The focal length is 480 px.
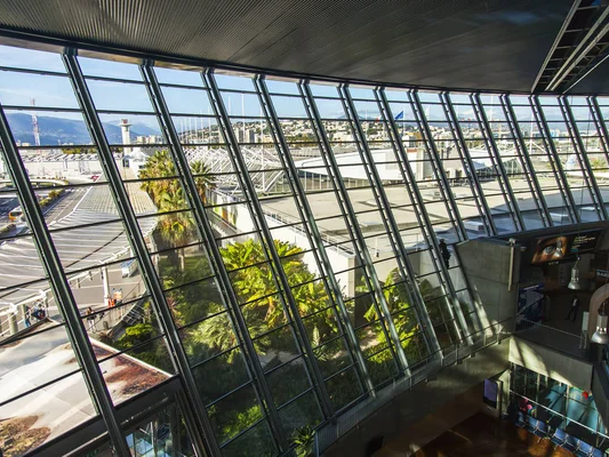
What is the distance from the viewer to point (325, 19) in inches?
317

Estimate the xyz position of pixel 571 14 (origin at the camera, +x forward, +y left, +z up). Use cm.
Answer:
(805, -445, 357)

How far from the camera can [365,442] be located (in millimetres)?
10861

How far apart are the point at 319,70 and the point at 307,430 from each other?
846 centimetres

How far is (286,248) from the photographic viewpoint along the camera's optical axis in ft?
59.1

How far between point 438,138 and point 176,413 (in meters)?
12.8

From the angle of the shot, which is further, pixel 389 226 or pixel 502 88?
pixel 502 88

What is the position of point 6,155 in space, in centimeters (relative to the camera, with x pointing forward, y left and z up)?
(764, 472, 115)

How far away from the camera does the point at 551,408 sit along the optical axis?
15.8 metres

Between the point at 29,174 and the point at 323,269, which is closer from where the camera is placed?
the point at 29,174

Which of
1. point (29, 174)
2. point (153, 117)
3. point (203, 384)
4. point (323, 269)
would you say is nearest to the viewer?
point (29, 174)

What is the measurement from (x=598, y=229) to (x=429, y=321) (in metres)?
8.87

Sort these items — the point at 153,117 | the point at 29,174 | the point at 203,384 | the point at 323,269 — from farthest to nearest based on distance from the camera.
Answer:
the point at 203,384
the point at 323,269
the point at 153,117
the point at 29,174

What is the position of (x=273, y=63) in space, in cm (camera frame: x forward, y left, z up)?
(1112, 71, 380)

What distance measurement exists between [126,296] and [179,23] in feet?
24.4

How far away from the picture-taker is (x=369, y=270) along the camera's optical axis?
1342cm

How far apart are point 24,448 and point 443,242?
12.1 metres

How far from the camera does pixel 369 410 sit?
10752 millimetres

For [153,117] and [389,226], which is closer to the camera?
[153,117]

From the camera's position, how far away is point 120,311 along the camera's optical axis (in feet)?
38.3

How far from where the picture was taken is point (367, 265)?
44.0 feet

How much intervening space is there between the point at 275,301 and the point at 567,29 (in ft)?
37.6

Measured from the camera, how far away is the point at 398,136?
15.8 metres
